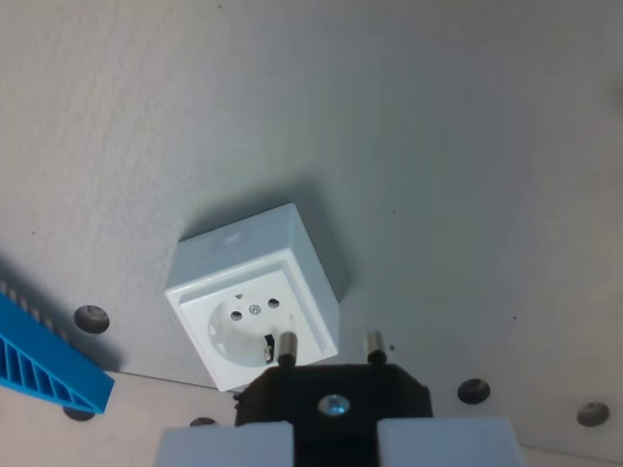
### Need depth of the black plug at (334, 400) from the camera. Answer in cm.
Approx. 11.7 cm.

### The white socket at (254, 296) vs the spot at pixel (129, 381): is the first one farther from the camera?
No.

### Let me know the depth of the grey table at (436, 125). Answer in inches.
Approx. 13.2 in.

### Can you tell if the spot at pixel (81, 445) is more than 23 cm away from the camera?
Yes.

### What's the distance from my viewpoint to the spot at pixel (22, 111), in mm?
Approx. 334 mm.

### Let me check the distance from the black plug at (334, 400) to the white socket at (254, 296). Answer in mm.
Approx. 226 mm.

